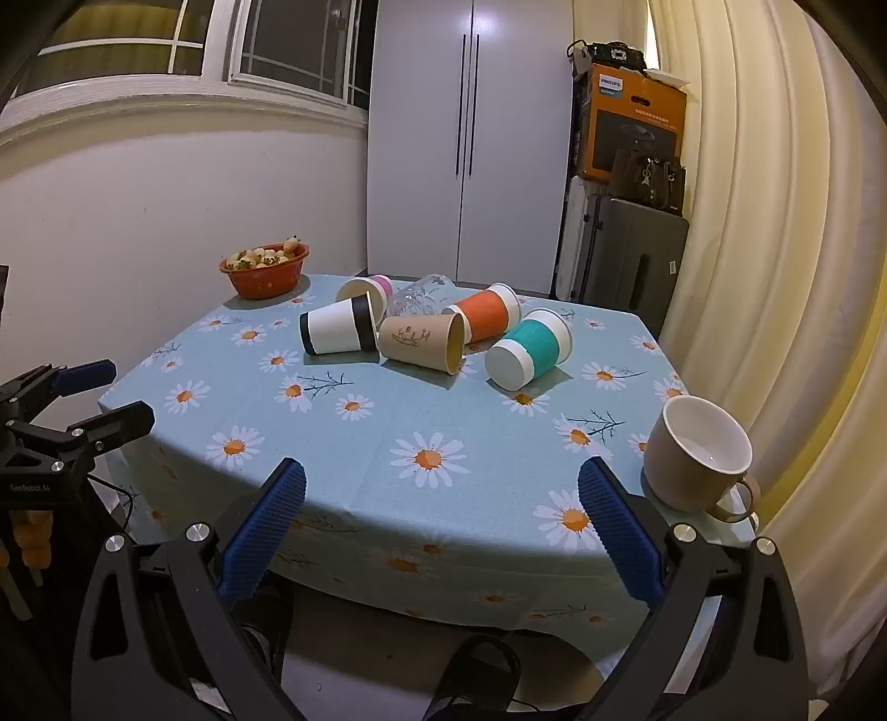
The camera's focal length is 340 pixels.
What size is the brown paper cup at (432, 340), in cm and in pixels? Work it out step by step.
Physical span: about 10.1 cm
Endpoints: (379, 332), (463, 345)
Span in pixels = sqrt((463 - 379)^2 + (345 - 332)^2) = 85 px
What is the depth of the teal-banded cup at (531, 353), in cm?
37.8
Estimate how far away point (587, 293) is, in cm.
123.8
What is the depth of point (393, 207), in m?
1.62
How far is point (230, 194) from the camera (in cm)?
76.1
